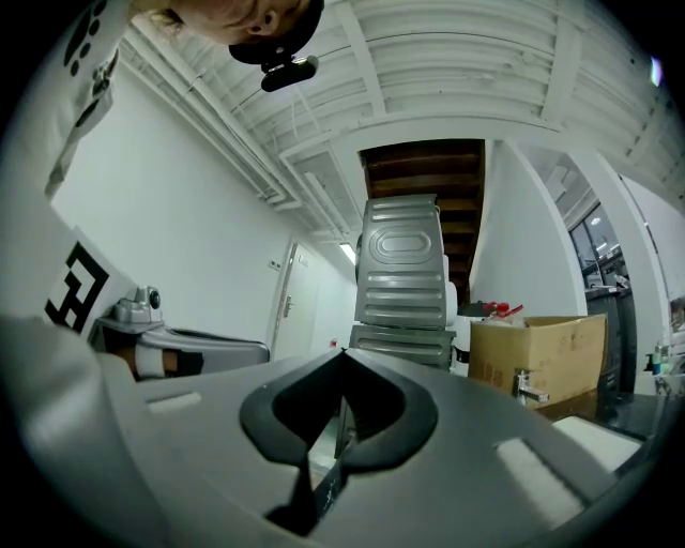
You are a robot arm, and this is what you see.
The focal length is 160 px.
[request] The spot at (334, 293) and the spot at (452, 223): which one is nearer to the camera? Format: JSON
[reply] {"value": "spot at (452, 223)"}
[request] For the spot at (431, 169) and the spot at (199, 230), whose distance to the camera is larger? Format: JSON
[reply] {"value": "spot at (431, 169)"}
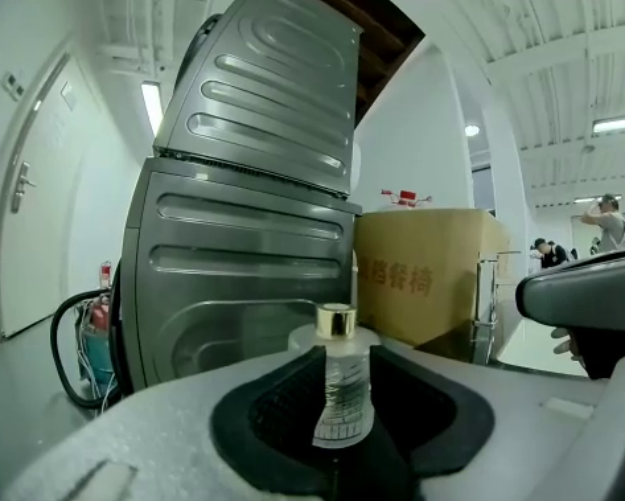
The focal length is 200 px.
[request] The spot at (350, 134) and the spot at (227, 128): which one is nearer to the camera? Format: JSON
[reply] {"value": "spot at (227, 128)"}
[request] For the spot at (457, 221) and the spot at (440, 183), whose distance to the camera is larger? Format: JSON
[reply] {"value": "spot at (440, 183)"}
